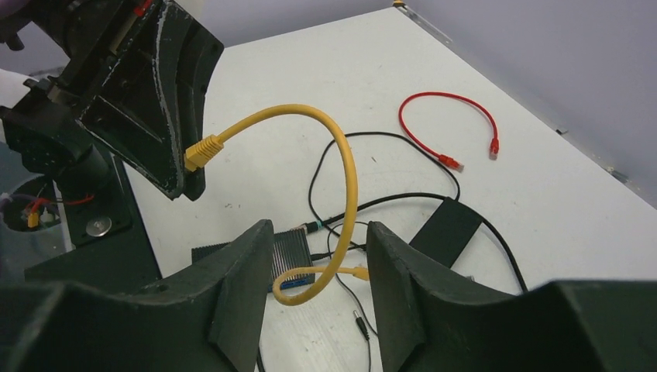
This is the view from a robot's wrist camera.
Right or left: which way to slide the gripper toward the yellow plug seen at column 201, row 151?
left
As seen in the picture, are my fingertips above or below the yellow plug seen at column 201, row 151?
below
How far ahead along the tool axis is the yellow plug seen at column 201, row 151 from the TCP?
approx. 7.3 centimetres
